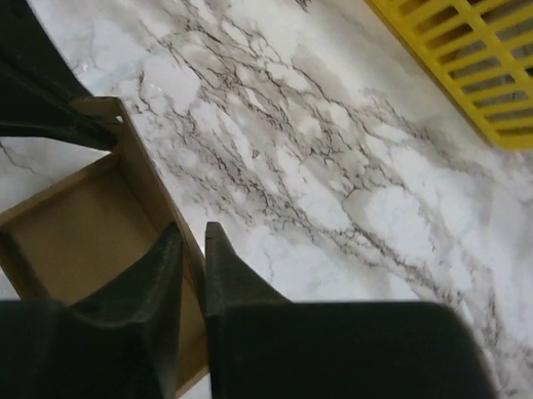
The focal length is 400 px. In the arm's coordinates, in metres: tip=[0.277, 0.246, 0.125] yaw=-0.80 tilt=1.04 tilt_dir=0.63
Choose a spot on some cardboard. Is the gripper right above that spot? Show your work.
Cardboard: pixel (63, 242)
Going straight down, the gripper lands at: (162, 235)
Offset right in the image ~ -0.059 m
Offset up in the image ~ -0.004 m
Image right, in the arm's axes = (cos(yaw), sin(yaw)) = (cos(-0.80), sin(-0.80)) = (0.697, -0.717)
Image up, in the arm's axes = (-sin(yaw), cos(yaw)) = (0.717, 0.697)
Move = offset right * image right + offset up * image up = -0.059 * (0.697, -0.717) + (-0.004) * (0.717, 0.697) = (-0.044, 0.040) m
New position = tip + move = (0.277, 0.246) + (-0.044, 0.040) = (0.233, 0.286) m
Length of the move = sqrt((-0.044)**2 + 0.040**2) = 0.059 m
Lined up (within 0.02 m)? 0.059 >= 0.02, so no
